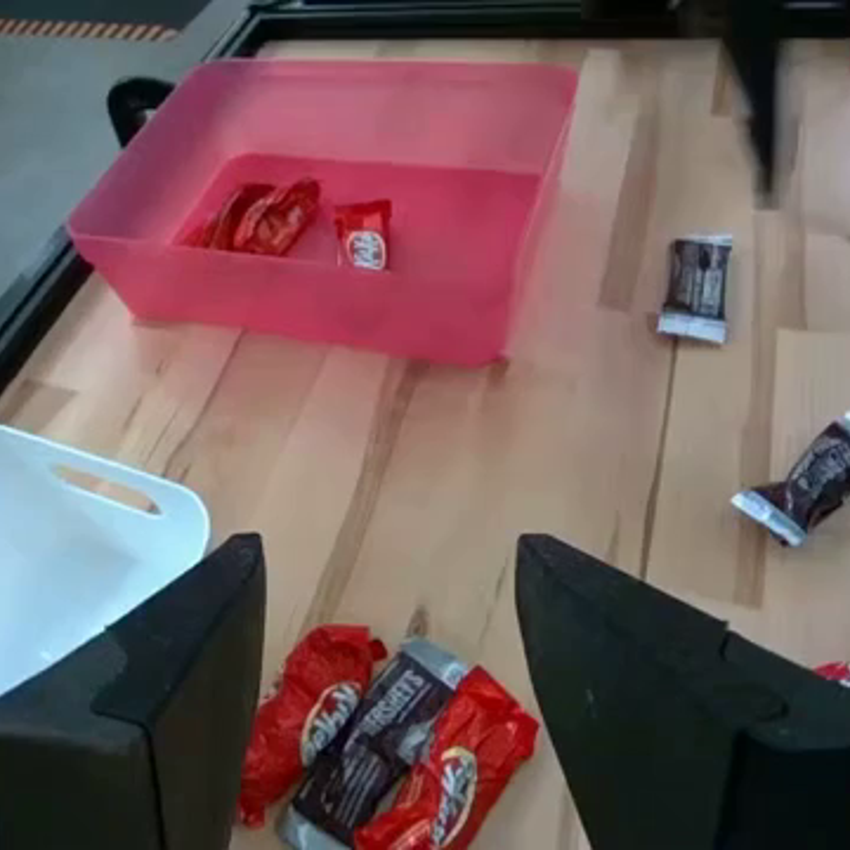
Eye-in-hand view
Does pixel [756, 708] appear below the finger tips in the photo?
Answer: yes
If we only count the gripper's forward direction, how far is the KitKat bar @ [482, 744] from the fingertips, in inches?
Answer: 4.8 in
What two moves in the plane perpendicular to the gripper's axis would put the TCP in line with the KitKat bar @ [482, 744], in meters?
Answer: right 0.046 m, then down 0.142 m
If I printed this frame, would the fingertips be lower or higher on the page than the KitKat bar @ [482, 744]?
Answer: higher
